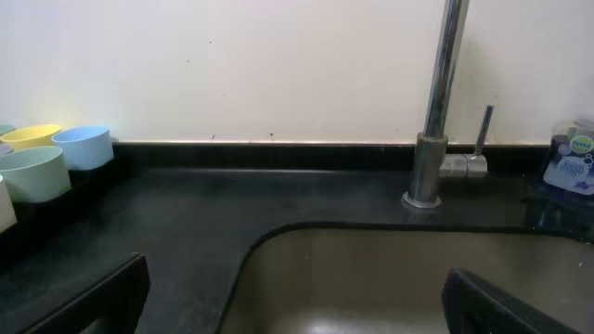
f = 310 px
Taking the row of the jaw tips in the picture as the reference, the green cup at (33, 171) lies above it.
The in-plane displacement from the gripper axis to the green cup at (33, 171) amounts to 323 millimetres left and 99 millimetres down.
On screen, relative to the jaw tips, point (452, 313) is lower.
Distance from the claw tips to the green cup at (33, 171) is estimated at 418 millimetres.
